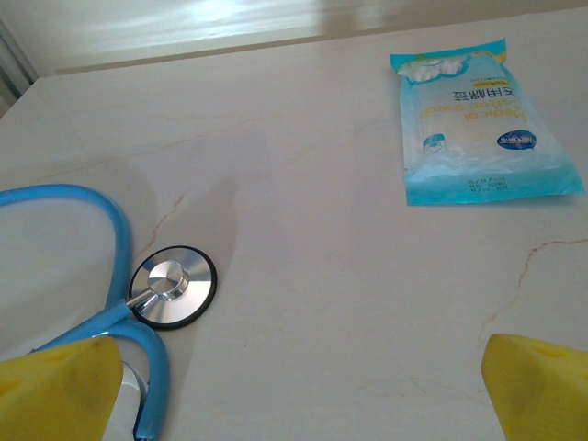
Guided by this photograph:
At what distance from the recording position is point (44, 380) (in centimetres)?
6.9

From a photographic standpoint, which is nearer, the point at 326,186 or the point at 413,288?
the point at 413,288

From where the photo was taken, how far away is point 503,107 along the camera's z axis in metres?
0.248

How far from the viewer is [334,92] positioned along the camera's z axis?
312 mm

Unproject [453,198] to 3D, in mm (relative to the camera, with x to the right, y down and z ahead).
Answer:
(94, -13, 214)

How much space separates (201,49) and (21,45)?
0.195 meters

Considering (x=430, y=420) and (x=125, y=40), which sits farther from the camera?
(x=125, y=40)

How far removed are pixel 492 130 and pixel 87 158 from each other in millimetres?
304

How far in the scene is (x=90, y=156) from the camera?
0.959 feet

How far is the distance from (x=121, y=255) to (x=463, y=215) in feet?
0.657

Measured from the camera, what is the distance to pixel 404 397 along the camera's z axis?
148mm

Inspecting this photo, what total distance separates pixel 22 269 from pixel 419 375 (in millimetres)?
230

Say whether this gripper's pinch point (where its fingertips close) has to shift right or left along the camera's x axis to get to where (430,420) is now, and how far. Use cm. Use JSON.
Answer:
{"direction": "right", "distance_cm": 5.2}

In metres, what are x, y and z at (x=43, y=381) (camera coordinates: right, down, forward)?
(-0.048, 0.031, 0.069)

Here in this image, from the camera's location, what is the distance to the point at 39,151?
307 mm

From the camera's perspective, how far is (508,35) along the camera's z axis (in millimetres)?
347

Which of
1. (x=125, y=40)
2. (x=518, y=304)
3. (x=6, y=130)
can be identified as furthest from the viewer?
(x=125, y=40)

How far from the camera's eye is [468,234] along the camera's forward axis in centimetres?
19.9

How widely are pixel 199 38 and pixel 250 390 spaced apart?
372 millimetres

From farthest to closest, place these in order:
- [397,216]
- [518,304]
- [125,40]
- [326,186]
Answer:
1. [125,40]
2. [326,186]
3. [397,216]
4. [518,304]

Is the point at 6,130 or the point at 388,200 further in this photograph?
the point at 6,130

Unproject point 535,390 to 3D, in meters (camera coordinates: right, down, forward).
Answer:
(0.050, 0.036, 0.074)

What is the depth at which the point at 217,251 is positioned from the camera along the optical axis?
211 mm

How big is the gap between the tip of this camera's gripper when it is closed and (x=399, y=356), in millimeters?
84

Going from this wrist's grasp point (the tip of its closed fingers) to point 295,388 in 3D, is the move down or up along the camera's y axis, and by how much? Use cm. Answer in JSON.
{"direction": "down", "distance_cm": 3.8}

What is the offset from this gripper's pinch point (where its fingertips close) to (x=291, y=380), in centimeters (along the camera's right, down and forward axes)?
(-0.3, 3.6, 6.4)

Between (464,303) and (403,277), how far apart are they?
0.031 meters
